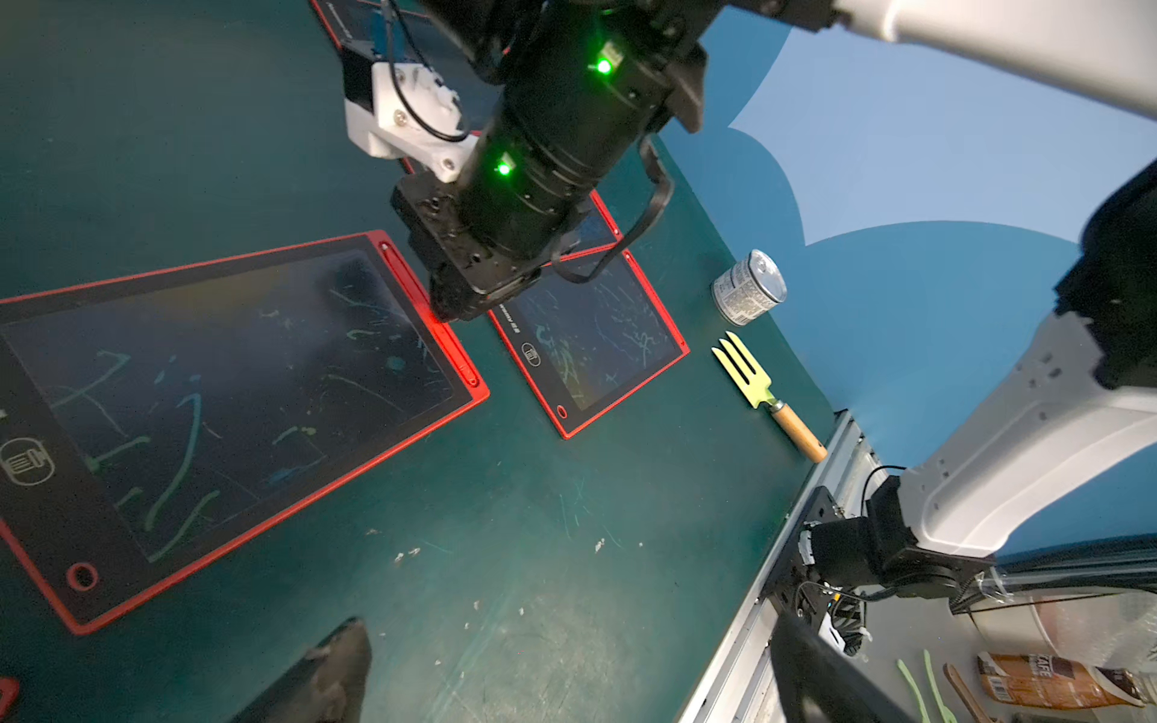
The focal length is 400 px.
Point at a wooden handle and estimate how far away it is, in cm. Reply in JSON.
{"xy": [789, 420], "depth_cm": 49.7}
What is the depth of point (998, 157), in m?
0.46
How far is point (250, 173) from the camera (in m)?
0.26
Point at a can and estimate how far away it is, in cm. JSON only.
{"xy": [749, 290], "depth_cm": 50.2}
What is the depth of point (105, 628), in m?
0.16
